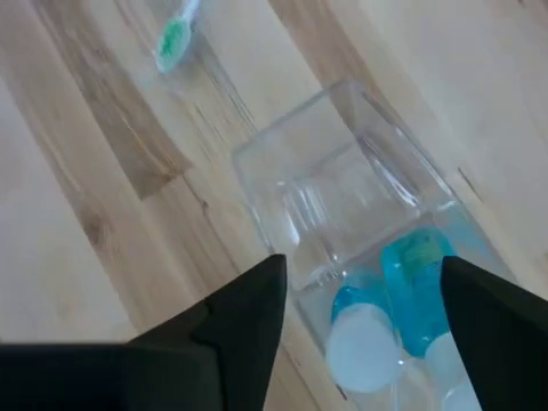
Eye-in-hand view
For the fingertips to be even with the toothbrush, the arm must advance 14 cm.
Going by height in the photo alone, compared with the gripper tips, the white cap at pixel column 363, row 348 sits lower.
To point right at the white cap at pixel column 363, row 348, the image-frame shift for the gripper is down.
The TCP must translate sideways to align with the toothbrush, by 10 cm to the left.
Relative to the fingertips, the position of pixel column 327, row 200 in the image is higher.
